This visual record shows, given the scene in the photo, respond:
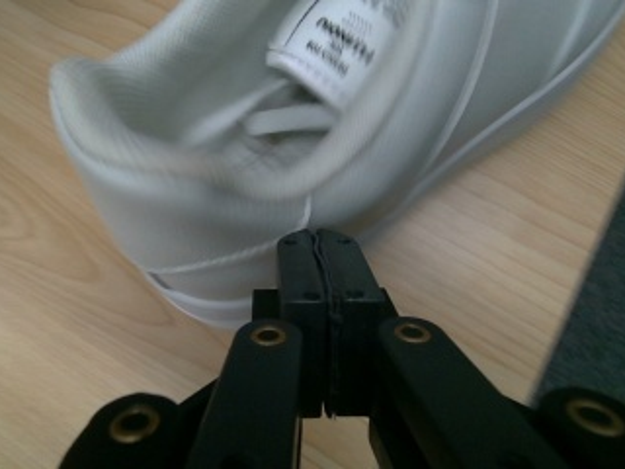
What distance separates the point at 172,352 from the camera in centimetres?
17.4

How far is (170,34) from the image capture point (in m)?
0.161

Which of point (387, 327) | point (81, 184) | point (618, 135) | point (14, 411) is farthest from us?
point (618, 135)

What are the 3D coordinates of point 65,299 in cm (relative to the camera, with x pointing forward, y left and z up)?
(17.5, 10.7, -2.8)

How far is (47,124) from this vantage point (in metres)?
0.194

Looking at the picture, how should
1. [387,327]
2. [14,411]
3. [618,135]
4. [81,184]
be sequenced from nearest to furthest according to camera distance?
[387,327], [14,411], [81,184], [618,135]

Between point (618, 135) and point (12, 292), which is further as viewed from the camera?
point (618, 135)

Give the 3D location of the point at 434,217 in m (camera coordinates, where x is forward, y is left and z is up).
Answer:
(0.196, -0.054, 0.007)

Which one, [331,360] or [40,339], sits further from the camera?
[40,339]

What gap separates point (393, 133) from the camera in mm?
113

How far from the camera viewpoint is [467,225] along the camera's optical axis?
0.196 meters

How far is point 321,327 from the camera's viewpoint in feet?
0.252

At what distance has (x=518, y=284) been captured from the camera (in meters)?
0.191

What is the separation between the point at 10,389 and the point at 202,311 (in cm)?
8.6

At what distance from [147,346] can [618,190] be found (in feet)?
0.731

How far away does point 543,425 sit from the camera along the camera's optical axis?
5.8 cm

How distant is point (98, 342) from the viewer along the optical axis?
0.172m

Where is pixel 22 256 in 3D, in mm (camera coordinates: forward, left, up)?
(178, 129, -10)

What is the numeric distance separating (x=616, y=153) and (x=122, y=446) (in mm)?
238

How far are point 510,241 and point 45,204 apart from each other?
0.210m

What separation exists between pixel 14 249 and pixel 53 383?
6.2 centimetres

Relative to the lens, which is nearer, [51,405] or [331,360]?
[331,360]

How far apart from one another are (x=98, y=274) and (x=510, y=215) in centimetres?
18.5
